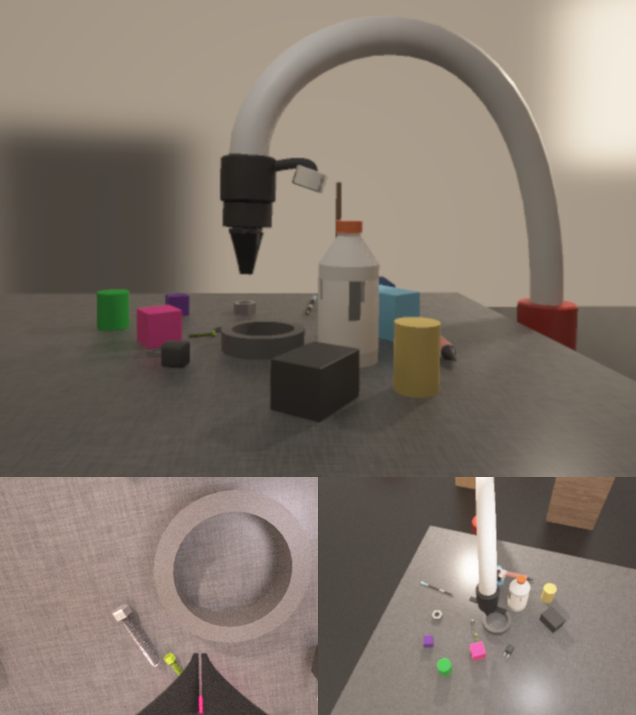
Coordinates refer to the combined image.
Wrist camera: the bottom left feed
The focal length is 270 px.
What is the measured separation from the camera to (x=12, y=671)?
0.795 ft

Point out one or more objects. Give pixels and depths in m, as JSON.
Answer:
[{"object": "bolt", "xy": [135, 632], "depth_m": 0.208}]

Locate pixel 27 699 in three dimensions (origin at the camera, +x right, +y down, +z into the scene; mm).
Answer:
(-109, 87, 251)

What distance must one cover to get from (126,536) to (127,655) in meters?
0.095

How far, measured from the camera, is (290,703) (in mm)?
228

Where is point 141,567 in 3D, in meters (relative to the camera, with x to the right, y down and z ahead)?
(-0.012, -0.021, 0.199)

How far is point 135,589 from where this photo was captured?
0.205m

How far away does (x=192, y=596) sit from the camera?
20.3cm

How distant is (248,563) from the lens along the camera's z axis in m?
0.189

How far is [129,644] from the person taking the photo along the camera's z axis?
223mm

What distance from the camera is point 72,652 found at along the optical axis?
0.230 meters

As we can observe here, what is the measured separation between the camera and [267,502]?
151 millimetres
